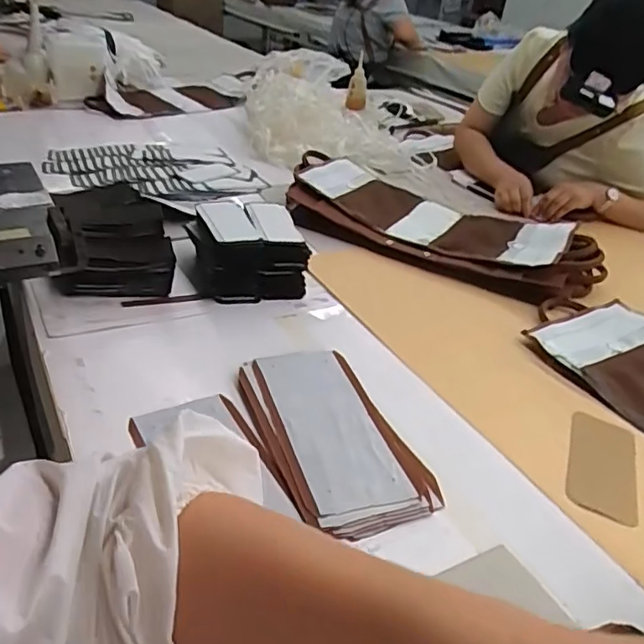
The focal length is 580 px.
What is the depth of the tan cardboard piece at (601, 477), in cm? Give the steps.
Edges: (574, 413), (635, 526)
Actual span ≈ 15.1 cm
Span in pixels = √((635 - 574)² + (526 - 413)²) = 128 px
Distance = focal length · actual span / span in pixels = 580 · 15.1 / 128 = 68.4 cm
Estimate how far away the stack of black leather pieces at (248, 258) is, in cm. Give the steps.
Edges: (196, 251), (311, 251)
Actual span ≈ 18.9 cm
Span in pixels = 311 - 196 = 115 px
Distance = focal length · actual span / span in pixels = 580 · 18.9 / 115 = 95.3 cm
